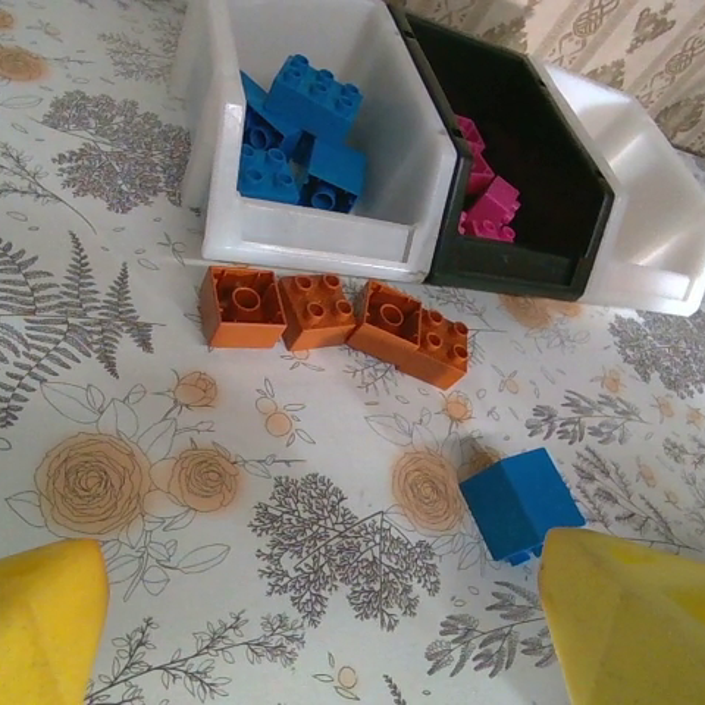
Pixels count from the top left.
Q1. Give the straight-line distance between the blue lego at (x=520, y=504) and the tool tip.
1: 12.8 centimeters 2: 9.0 centimeters 3: 6.4 centimeters 4: 18.0 centimeters
A1. 4

Q2. tool tip to the black tray at (x=513, y=265), distance please
1: 27.5 centimeters 2: 45.9 centimeters 3: 16.5 centimeters 4: 76.5 centimeters
A2. 1

